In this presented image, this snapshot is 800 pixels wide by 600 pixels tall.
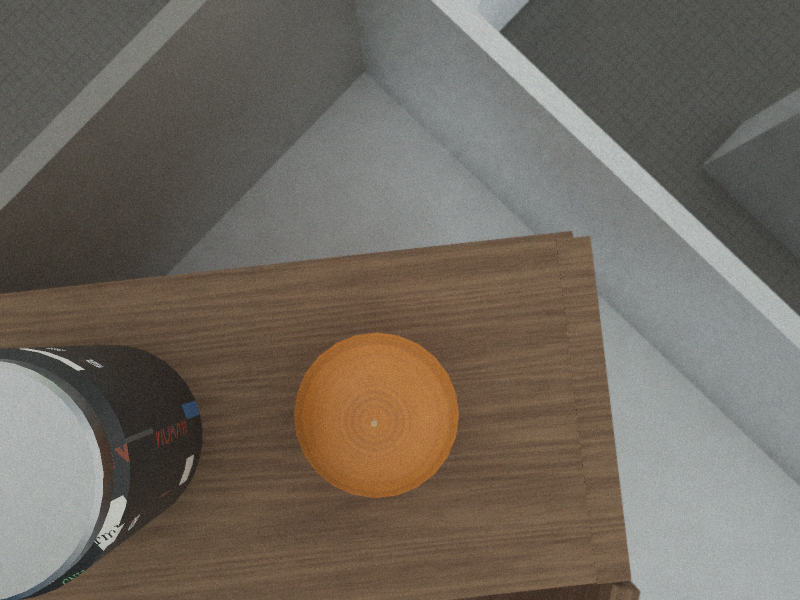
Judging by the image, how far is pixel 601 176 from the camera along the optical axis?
798 mm

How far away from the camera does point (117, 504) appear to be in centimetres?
31.8

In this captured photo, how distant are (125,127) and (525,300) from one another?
440 mm

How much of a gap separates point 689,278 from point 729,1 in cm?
158.8

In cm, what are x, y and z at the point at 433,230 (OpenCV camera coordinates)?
(4.5, -9.4, 121.8)

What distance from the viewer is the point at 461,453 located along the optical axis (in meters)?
0.445

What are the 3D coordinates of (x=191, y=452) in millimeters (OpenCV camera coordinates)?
(-97, 71, 417)

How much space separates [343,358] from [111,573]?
0.169 m

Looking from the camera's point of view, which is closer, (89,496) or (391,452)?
(89,496)

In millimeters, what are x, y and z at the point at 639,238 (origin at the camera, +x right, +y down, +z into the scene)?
(229, -59, 860)

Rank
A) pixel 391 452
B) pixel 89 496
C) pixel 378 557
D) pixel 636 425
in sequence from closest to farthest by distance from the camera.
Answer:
1. pixel 89 496
2. pixel 391 452
3. pixel 378 557
4. pixel 636 425

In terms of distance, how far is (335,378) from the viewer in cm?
38.4

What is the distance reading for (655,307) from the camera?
3.375ft

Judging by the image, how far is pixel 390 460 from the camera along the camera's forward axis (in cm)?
38.0

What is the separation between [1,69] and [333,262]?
201.5cm

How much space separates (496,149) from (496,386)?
23.84 inches

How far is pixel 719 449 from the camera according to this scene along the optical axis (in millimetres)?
1207

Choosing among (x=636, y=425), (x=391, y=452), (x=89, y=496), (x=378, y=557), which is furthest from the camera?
(x=636, y=425)

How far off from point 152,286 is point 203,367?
0.048m

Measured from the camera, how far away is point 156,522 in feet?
1.455

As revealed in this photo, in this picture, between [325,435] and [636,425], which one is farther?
[636,425]

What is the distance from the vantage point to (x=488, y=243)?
44.9 centimetres
